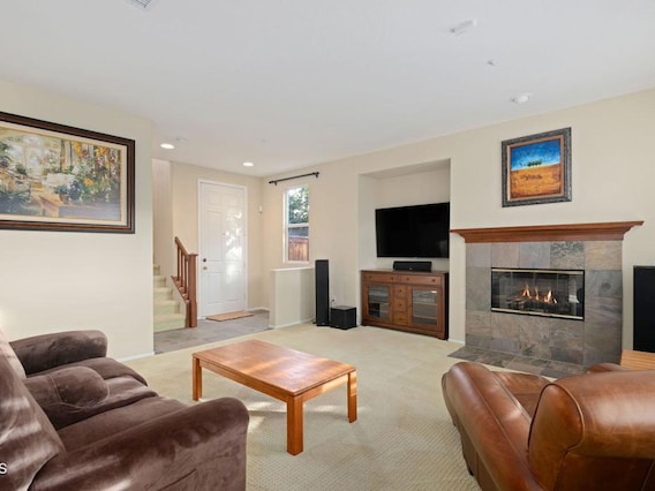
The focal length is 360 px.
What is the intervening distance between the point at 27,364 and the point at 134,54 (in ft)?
7.51

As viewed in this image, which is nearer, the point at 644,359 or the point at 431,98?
the point at 644,359

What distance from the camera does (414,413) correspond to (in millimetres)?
2639

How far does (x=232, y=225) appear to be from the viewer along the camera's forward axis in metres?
7.01

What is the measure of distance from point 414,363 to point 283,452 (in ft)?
6.70

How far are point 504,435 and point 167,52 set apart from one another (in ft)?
10.4

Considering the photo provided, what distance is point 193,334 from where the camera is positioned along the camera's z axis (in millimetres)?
5127

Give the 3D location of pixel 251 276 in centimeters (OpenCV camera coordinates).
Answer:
(-155, 63, 729)

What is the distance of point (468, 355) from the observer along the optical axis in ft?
13.4

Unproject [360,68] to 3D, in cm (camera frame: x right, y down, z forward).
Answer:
(27, -147, 296)

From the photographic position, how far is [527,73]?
10.1 ft

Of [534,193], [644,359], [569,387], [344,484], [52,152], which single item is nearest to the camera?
[569,387]

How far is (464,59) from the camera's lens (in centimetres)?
283

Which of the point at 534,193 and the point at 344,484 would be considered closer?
the point at 344,484

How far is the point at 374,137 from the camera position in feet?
15.9

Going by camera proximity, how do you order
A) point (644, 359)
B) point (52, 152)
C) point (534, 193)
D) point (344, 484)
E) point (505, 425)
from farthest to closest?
point (534, 193), point (52, 152), point (644, 359), point (344, 484), point (505, 425)

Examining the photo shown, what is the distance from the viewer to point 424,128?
4.47 meters

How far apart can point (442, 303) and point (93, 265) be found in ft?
13.7

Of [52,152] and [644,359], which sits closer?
[644,359]

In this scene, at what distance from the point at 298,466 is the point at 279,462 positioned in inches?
4.4

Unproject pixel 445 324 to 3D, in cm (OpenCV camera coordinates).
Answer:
(159, 107, 480)

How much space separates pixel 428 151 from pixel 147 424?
4.61 meters

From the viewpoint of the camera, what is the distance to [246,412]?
1.44m
